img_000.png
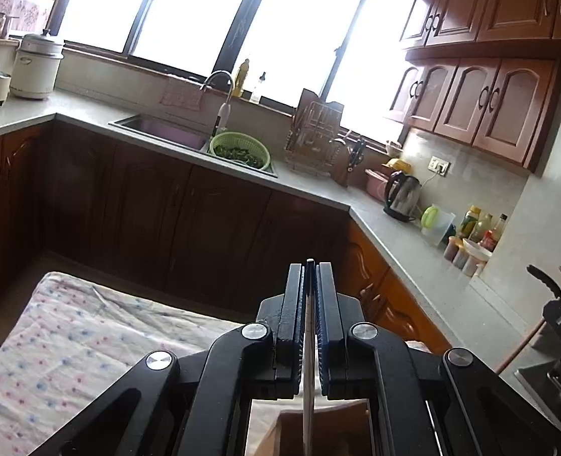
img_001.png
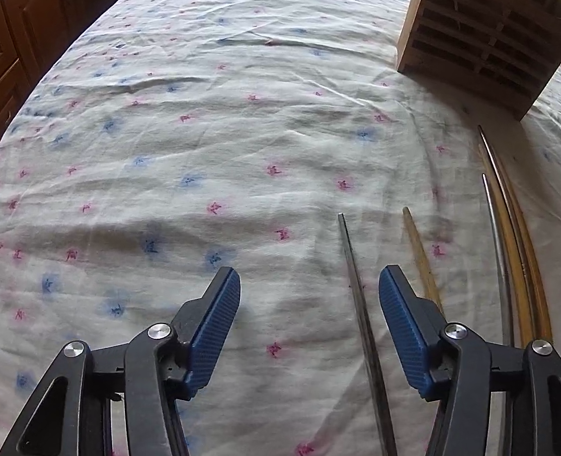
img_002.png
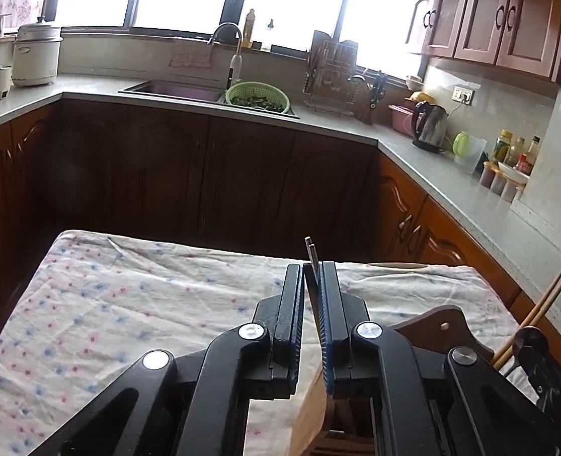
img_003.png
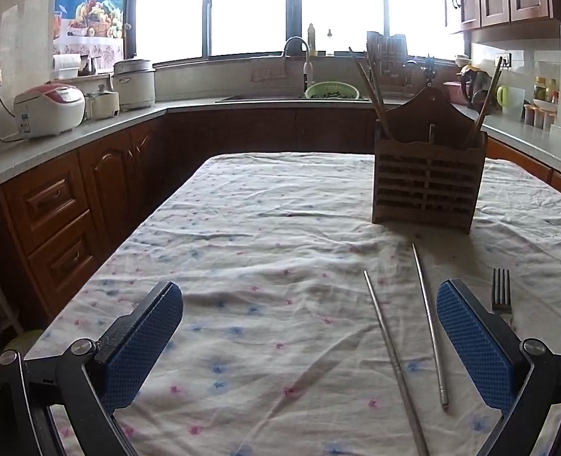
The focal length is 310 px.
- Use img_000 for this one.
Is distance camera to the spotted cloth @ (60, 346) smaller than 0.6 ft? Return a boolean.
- false
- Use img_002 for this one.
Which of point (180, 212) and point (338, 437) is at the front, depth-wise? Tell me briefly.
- Point (338, 437) is closest.
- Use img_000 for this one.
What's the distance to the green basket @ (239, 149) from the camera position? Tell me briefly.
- The camera is 5.0 ft from the green basket @ (239, 149).
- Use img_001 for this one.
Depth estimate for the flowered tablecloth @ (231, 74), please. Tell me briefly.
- Estimated at 0.7 ft.
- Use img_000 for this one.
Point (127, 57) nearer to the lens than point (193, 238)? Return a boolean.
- false
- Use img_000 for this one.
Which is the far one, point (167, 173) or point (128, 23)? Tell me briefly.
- Point (128, 23) is further away.
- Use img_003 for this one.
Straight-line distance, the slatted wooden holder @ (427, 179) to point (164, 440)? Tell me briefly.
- Roughly 1.3 ft.
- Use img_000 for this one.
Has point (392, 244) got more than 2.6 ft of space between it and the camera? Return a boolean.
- true
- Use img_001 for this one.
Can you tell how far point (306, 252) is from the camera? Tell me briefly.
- Somewhere near 0.5 ft.
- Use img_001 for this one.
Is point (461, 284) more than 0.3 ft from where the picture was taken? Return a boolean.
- true
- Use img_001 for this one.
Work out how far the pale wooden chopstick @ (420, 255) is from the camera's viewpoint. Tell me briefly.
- Looks like 0.5 ft.
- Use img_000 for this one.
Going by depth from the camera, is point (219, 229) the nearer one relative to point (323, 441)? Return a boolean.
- false
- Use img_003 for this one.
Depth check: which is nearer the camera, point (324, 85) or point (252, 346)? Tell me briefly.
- Point (252, 346) is nearer.
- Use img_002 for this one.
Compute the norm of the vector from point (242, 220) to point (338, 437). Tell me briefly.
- Just about 4.2 ft.
